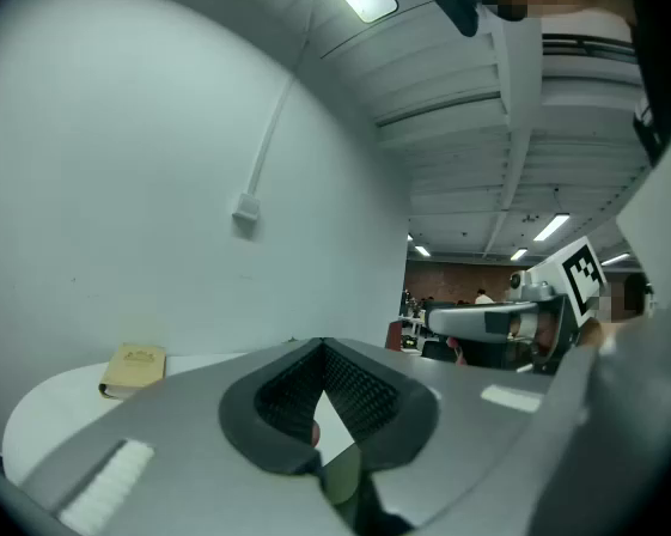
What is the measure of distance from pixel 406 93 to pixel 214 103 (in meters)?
1.316

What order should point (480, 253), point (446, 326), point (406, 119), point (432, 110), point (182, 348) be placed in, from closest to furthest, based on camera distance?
point (446, 326), point (182, 348), point (432, 110), point (406, 119), point (480, 253)

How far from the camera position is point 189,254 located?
19.22 inches

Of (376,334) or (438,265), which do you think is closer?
(376,334)

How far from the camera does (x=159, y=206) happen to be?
0.393 meters

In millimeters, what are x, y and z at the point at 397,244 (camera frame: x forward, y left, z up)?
(1776, -633, 231)

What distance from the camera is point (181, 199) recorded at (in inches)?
17.36

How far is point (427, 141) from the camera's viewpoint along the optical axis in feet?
4.710

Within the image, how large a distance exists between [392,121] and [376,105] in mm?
214

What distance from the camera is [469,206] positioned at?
2.367 metres

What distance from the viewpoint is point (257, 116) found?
0.581 meters

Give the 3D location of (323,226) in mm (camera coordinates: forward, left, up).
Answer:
(951, 64, 223)

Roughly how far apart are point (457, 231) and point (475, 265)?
1689 mm

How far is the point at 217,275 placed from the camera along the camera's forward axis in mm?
567

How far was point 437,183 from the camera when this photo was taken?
6.797 ft

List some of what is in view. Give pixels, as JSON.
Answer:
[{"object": "tan book", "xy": [133, 369]}]

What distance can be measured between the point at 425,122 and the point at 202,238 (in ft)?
5.536

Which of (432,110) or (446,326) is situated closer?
(446,326)
